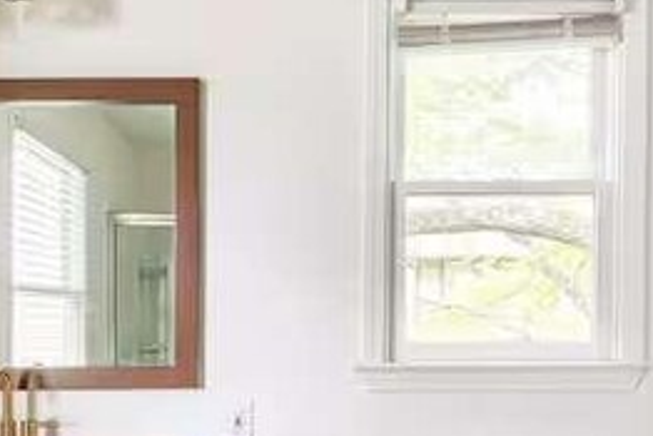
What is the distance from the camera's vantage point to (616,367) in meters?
2.46

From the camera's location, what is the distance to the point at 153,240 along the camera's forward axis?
2488 mm

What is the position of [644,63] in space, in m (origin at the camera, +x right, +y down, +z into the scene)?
(0.81, -0.39, 2.56)

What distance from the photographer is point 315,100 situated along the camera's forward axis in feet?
8.31

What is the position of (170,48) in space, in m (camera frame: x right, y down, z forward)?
(-0.41, -0.44, 2.54)

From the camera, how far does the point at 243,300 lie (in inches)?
97.8

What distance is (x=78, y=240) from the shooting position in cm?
250

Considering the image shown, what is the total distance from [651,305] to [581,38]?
71cm

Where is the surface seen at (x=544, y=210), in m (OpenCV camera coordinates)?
(0.57, -0.02, 2.58)

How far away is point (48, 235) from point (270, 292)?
1.96 feet

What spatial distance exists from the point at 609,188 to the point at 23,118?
1.54 metres

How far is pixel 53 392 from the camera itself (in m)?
2.45

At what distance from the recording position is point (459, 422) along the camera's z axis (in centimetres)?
247

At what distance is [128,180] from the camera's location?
8.22ft

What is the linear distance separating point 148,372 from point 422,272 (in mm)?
759

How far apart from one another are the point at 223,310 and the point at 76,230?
0.43 m

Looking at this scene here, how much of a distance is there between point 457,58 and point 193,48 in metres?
0.69

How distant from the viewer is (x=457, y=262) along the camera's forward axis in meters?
2.56
